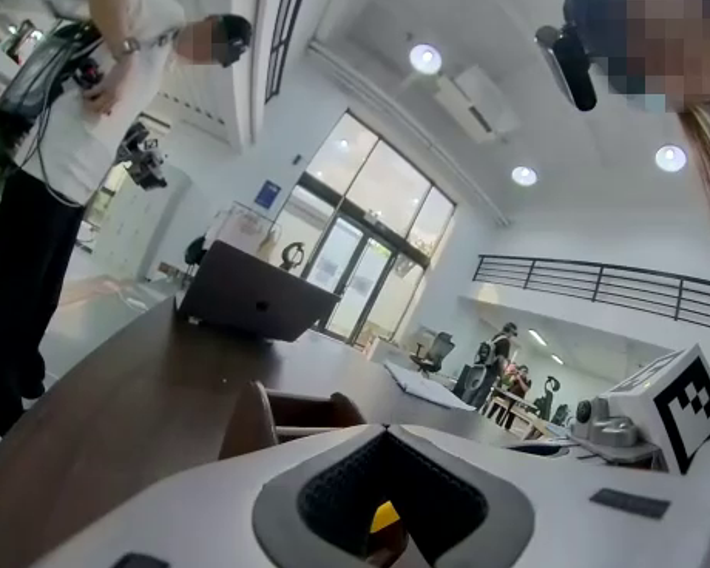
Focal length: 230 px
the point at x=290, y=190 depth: 3.89 meters
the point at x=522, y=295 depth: 4.15 meters
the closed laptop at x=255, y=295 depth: 0.46 meters
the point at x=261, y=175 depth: 3.63 meters
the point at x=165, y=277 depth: 3.11 meters
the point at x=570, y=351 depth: 3.95 meters
